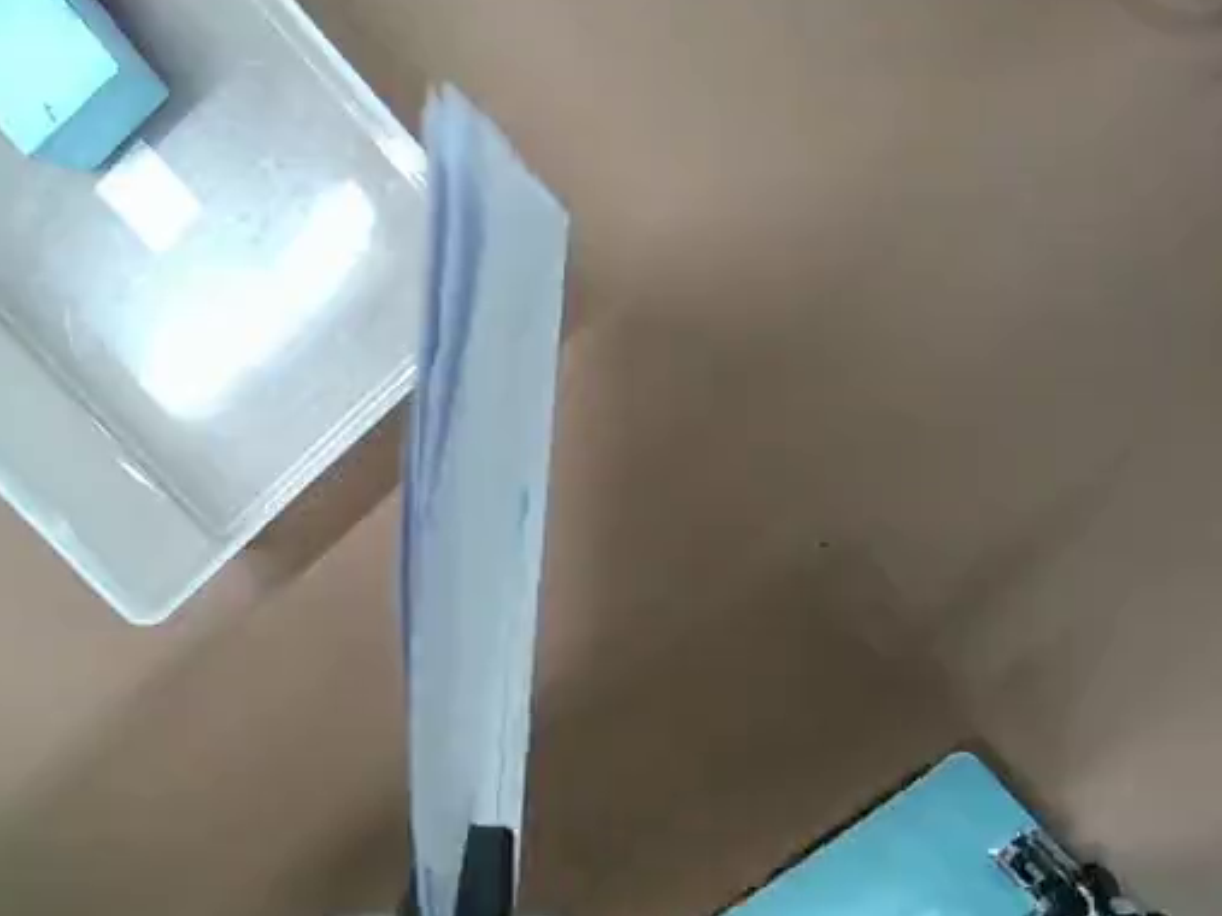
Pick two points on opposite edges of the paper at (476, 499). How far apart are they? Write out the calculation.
Actual size ≈ 11.4 cm
Opposite edges: (454, 901), (498, 131)
Apparent size = √((498 - 454)² + (901 - 131)²) = 771 px
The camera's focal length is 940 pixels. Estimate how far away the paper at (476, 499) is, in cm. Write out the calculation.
Distance from the camera = focal length · actual size / apparent size = 940 · 11.4 / 771 = 13.9 cm
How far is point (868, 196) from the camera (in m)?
0.457
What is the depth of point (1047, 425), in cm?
48.2
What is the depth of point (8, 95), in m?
0.409
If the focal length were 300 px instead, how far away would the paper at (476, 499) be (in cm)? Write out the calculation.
Distance from the camera = focal length · actual size / apparent size = 300 · 11.4 / 771 = 4.4 cm
